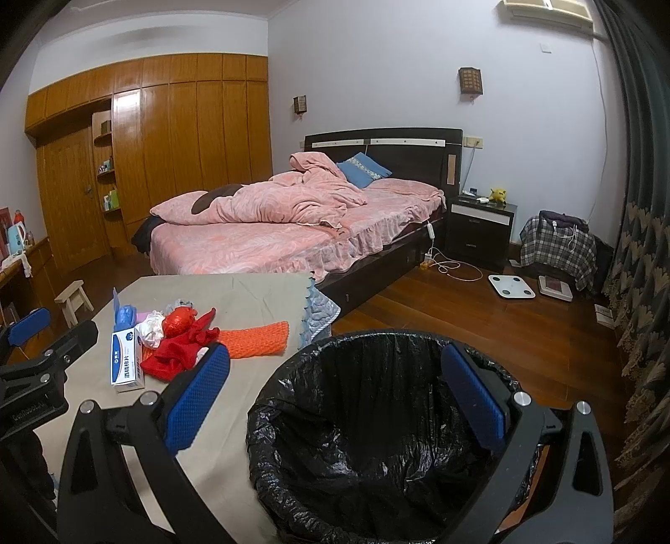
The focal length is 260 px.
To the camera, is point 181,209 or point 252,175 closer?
point 181,209

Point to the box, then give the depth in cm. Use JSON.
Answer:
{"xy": [127, 356], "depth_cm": 29.6}

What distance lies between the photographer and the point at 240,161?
10.521 ft

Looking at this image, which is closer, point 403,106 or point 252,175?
point 403,106

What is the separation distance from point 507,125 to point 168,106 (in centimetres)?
358.9

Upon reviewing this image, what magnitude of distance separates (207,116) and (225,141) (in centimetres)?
44.7

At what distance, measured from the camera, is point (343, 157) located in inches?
101.58

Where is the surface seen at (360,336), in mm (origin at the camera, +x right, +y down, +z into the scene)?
(37, 95, 386)

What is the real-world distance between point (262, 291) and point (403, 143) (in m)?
2.102

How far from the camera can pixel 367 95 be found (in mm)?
2158

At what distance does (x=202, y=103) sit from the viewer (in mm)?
2452

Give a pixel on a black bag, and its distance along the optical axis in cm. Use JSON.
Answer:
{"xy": [369, 444], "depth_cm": 35.6}

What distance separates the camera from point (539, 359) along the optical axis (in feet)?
2.854

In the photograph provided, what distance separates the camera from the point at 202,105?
246.4 centimetres

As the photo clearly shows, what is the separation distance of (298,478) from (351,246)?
3.464ft

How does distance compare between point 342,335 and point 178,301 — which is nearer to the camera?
point 342,335

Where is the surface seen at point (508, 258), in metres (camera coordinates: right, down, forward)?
(1.389, -0.127, 1.723)

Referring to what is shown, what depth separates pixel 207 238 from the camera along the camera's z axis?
43.05 inches

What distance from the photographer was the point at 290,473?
0.221m
